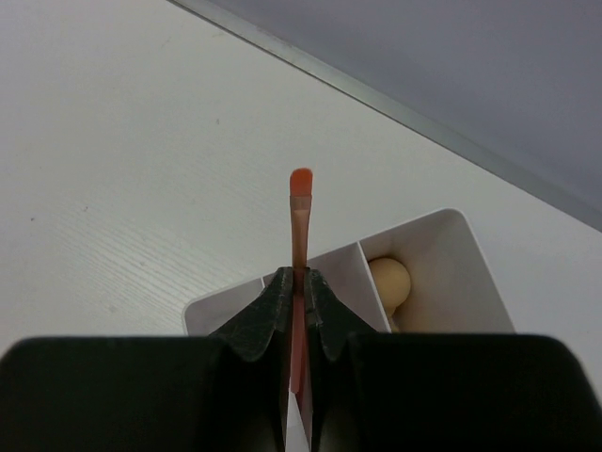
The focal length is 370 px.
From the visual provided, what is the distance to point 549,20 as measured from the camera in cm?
24.7

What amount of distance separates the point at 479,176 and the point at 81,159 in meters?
0.347

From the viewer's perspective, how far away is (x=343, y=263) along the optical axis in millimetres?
207

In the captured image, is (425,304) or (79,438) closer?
(79,438)

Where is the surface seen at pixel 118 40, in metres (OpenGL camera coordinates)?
(-0.170, 0.174, -0.347)

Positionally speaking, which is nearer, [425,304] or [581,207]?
[425,304]

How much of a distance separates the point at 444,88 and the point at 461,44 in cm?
5.0

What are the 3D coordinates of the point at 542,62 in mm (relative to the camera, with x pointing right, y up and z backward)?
(183, 121, -273)

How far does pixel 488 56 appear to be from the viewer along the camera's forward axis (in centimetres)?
29.2

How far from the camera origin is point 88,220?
288 millimetres

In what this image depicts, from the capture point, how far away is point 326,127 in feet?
1.110

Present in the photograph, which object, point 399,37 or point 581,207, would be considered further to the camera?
point 581,207

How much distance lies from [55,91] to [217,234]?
197 millimetres

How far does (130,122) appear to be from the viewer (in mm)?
320

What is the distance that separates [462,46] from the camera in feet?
0.971

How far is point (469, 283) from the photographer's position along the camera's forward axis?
180 mm

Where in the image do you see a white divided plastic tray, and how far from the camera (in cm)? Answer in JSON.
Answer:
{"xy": [447, 263], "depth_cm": 19.4}

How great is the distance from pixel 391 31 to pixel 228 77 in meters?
0.152
